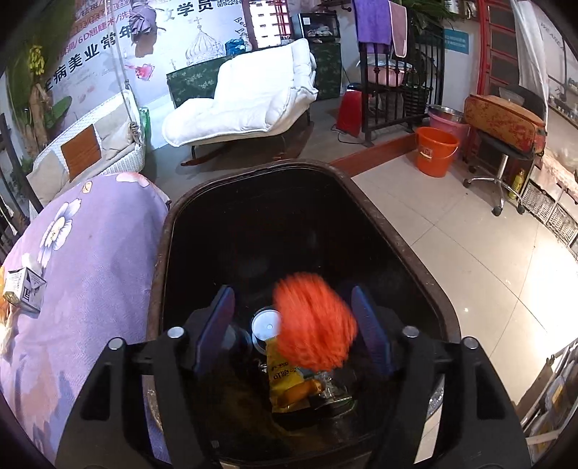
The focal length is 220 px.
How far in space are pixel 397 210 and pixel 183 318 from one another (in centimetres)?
108.8

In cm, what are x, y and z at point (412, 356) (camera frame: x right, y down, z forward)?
(4.0, 4.1, 5.8)

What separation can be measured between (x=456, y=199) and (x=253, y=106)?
4.105ft

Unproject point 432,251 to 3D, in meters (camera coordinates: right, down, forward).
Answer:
(0.608, 0.081, 0.837)

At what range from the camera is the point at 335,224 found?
10.57 inches

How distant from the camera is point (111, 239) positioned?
0.161m

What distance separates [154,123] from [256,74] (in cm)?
136.0

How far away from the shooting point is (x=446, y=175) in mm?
1211

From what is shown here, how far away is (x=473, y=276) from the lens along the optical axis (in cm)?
70.6

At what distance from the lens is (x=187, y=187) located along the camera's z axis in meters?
1.169

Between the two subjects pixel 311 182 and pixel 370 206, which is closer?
pixel 370 206

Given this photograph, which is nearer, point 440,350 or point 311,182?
point 440,350

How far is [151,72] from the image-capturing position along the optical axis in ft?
4.917

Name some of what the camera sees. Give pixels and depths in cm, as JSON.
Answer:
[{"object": "white round lid", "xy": [265, 326], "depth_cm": 37.5}, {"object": "black bin", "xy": [397, 238], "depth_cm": 16.7}, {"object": "yellow snack wrapper", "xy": [285, 379], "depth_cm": 31.1}]

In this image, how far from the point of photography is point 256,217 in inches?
11.92

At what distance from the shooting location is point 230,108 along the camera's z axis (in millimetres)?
1093

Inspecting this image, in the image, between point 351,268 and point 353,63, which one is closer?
point 351,268

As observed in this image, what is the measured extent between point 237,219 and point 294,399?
0.296 metres
